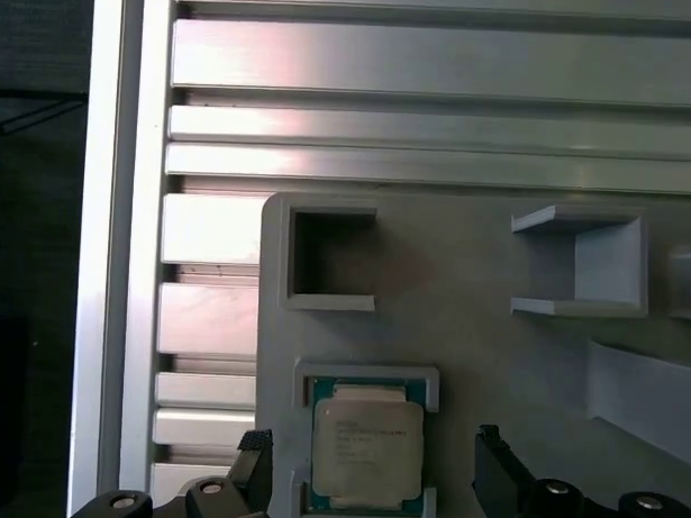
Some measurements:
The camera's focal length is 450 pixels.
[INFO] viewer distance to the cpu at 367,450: 173 millimetres
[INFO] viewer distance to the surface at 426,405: 177 millimetres
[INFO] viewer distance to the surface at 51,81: 1090 millimetres
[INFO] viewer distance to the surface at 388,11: 203 millimetres
